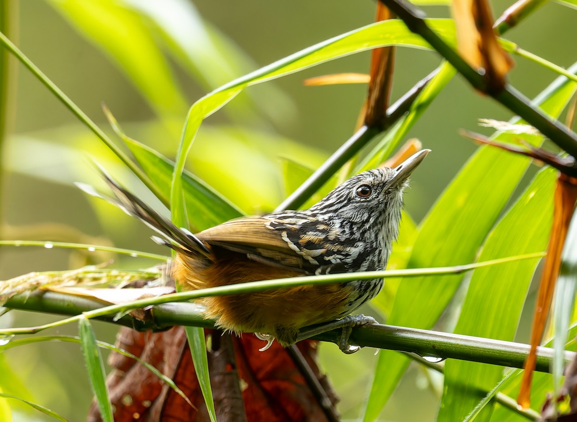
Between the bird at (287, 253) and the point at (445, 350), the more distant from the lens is the bird at (287, 253).
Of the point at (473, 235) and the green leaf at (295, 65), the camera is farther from the point at (473, 235).
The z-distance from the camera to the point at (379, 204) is 367 mm.
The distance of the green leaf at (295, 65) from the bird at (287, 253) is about 81 mm.
